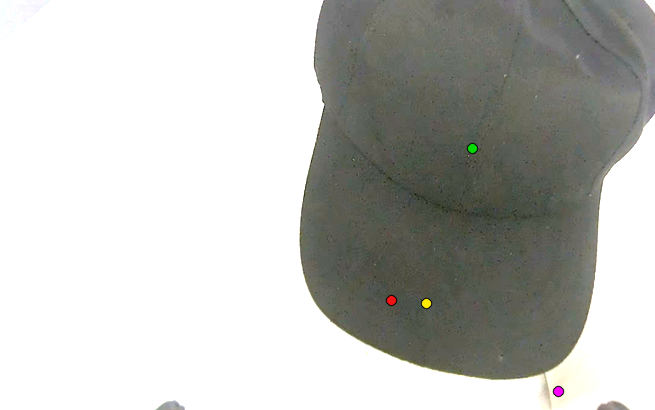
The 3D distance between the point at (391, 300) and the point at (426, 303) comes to 18 mm.
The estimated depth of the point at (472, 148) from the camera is 194 mm.
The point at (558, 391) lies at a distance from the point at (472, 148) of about 140 mm.
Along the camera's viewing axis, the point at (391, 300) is 207 mm out.
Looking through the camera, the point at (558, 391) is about 215 mm away.
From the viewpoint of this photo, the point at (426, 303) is 204 mm away.
